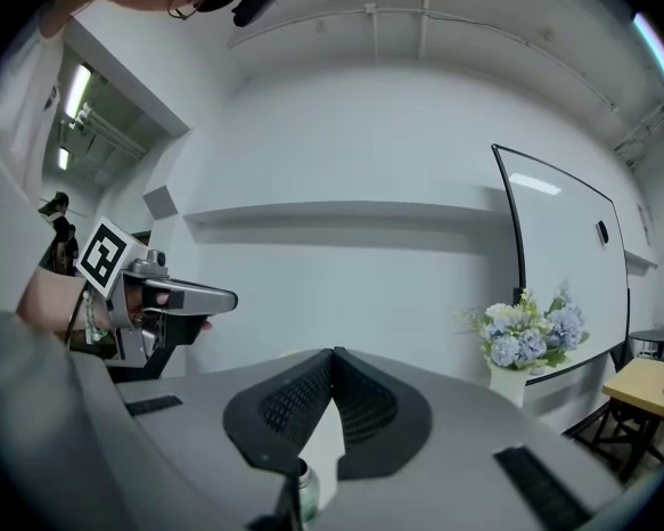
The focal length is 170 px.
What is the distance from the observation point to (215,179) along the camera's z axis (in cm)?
93.8

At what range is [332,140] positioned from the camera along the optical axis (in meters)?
0.812

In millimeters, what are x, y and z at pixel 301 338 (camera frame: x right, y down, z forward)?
(-155, 368, 817)

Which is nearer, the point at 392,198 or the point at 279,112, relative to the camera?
the point at 392,198

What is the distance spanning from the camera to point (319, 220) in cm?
90.7

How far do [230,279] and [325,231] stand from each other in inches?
25.32

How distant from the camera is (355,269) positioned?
2.714ft

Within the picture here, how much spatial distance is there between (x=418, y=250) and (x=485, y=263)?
14.83 inches

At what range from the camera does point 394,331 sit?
74.4cm

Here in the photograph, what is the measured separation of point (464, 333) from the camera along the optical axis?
676mm

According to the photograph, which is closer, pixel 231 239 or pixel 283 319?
pixel 283 319

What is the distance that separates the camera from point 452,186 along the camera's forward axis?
25.37 inches

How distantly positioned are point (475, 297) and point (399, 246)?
0.469 meters

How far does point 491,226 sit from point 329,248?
887 millimetres

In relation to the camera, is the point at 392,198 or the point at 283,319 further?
the point at 283,319

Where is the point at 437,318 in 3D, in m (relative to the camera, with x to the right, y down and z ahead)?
(0.499, 0.252, 0.715)

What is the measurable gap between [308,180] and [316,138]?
30.4 cm

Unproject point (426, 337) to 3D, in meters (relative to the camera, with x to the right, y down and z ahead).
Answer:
(0.442, 0.341, 0.710)

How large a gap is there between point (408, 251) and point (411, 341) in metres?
0.431

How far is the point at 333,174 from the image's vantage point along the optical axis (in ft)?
2.510

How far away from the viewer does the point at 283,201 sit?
79.2 cm
